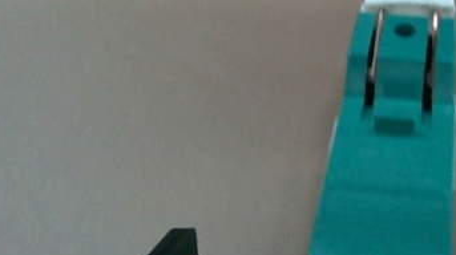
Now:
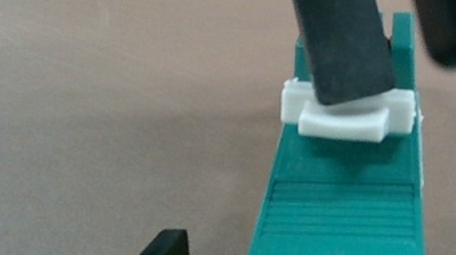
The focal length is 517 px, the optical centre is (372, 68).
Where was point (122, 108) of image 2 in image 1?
[189, 80]
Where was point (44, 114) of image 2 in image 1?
[121, 84]
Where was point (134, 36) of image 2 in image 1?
[194, 1]
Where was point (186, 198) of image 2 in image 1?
[249, 176]
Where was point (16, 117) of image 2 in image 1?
[98, 85]
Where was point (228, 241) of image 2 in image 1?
[285, 220]
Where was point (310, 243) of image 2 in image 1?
[357, 246]
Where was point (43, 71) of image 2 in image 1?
[115, 36]
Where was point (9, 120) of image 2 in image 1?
[93, 87]
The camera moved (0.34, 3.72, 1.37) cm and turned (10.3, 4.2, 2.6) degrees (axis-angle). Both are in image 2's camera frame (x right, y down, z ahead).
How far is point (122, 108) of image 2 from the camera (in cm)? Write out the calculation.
Match in image 1: (189, 80)
Lens distortion: small
Without the rotation = (189, 80) rotated by (-10.3, -4.2, -2.6) degrees = (143, 186)
Disparity in y = 186 - 108 = 78 px
Pixels from centre = 186 - 68 = 118 px
Depth = (focal length * move down - pixels from centre * move ahead) / disparity = (517 * 3.72 - 118 * 1.37) / 78 = (1923.24 - 161.66) / 78 = 1761.58 / 78 = 22.6 cm
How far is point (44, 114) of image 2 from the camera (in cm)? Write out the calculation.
Match in image 1: (121, 84)
Lens distortion: small
Without the rotation = (121, 84) rotated by (-10.3, -4.2, -2.6) degrees = (69, 194)
Disparity in y = 194 - 114 = 80 px
Pixels from centre = 194 - 68 = 126 px
Depth = (focal length * move down - pixels from centre * move ahead) / disparity = (517 * 3.72 - 126 * 1.37) / 80 = (1923.24 - 172.62) / 80 = 1750.62 / 80 = 21.9 cm
